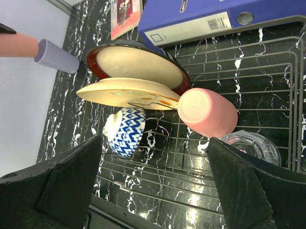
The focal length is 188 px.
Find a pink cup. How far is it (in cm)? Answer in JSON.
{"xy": [208, 113], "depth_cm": 24.9}
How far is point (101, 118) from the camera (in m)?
0.56
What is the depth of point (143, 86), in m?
0.27
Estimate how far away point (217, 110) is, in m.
0.26
